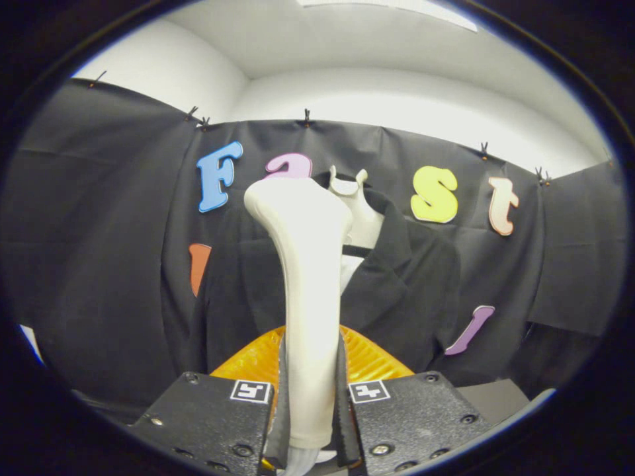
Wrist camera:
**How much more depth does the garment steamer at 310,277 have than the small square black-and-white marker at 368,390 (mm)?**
around 58 mm

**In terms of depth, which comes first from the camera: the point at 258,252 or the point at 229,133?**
the point at 258,252

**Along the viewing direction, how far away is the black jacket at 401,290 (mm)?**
around 253 mm

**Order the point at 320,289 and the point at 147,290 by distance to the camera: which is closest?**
the point at 320,289

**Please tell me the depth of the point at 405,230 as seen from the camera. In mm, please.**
around 281 mm

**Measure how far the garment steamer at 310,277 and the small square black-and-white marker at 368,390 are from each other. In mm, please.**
around 74 mm

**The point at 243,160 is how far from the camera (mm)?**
around 867 mm

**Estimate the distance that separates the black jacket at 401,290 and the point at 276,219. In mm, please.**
around 206 mm

